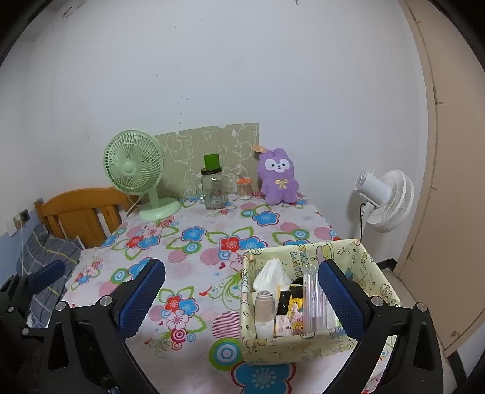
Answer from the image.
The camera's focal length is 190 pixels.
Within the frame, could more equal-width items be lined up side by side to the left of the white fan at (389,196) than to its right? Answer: Yes.
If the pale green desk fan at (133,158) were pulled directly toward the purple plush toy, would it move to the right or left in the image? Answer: Right.
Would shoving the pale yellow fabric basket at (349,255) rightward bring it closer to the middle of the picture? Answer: No.
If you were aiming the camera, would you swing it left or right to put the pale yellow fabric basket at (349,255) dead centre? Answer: Right.
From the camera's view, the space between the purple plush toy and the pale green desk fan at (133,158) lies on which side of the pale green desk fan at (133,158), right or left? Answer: Right.
